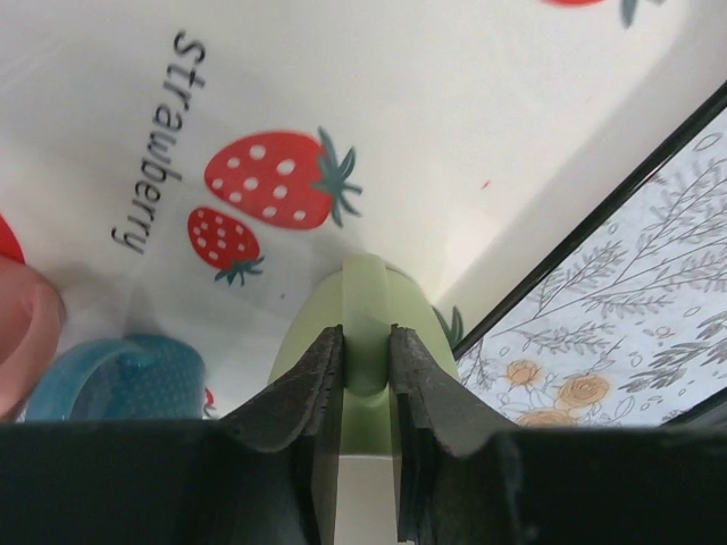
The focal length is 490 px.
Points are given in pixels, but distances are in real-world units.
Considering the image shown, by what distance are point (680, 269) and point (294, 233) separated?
0.577 feet

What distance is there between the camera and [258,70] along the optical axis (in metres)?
0.177

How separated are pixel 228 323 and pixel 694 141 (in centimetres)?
22.6

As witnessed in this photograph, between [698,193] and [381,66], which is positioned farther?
[698,193]

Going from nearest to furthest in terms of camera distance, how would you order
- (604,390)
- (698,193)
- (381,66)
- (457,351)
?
1. (381,66)
2. (698,193)
3. (457,351)
4. (604,390)

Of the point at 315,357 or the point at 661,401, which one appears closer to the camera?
the point at 315,357

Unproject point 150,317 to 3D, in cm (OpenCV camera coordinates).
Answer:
(-11.3, 2.4, 26.3)

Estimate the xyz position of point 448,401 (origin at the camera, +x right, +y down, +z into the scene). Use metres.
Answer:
(0.015, 0.023, 0.086)

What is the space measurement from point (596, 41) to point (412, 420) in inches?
5.75

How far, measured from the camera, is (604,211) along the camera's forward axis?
0.593 ft

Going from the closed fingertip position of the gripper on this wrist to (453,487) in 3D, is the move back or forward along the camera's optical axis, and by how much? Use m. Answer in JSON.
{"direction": "back", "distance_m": 0.101}

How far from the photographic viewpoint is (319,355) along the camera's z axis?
11.2 cm

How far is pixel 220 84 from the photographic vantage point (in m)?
0.182

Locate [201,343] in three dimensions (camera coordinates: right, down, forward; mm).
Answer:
(-89, 39, 272)

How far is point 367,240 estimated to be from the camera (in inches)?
8.61

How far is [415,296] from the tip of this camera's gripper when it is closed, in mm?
72

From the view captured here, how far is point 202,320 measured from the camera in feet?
0.857

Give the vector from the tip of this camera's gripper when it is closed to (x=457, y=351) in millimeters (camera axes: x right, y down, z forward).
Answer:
(43, 19, 90)

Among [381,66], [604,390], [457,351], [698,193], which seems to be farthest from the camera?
[604,390]

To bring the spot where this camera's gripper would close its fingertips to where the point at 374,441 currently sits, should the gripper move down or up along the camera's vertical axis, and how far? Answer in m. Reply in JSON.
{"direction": "down", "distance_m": 0.026}

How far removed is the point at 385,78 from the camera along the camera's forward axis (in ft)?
0.571

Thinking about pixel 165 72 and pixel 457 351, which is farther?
pixel 457 351

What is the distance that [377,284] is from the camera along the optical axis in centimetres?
16.9

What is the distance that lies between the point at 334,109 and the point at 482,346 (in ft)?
0.478

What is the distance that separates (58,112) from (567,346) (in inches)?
10.05

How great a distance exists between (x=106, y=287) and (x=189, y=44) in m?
0.137

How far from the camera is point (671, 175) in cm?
18.8
